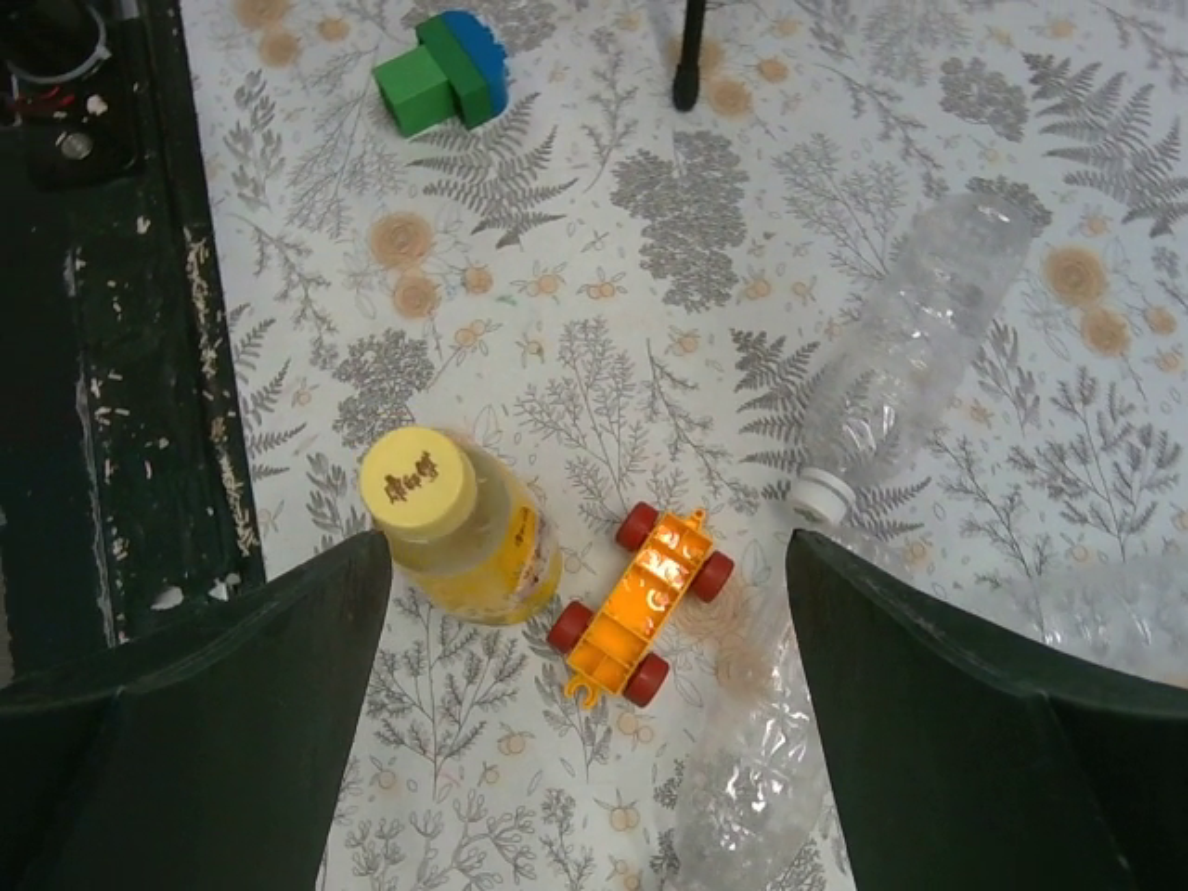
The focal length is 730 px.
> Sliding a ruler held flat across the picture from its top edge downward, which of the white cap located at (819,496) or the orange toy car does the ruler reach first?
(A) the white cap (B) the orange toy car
(A) the white cap
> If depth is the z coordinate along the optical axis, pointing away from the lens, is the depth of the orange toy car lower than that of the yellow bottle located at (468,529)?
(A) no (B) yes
(A) no
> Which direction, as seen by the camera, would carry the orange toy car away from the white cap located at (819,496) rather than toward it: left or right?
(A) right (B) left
(B) left
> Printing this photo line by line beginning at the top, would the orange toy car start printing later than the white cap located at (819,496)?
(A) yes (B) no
(A) yes
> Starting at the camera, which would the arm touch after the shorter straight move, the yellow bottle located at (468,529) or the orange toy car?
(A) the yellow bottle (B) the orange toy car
(A) the yellow bottle
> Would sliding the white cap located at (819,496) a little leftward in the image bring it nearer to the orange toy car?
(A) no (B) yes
(B) yes
